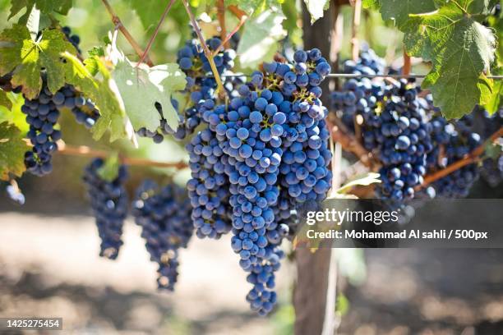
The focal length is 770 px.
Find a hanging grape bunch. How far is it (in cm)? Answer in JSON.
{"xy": [163, 227], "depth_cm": 104.7}
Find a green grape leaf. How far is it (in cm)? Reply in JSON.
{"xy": [100, 98], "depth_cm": 76.5}
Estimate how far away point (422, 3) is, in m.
0.789
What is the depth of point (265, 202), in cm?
77.2
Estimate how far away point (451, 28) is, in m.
0.773
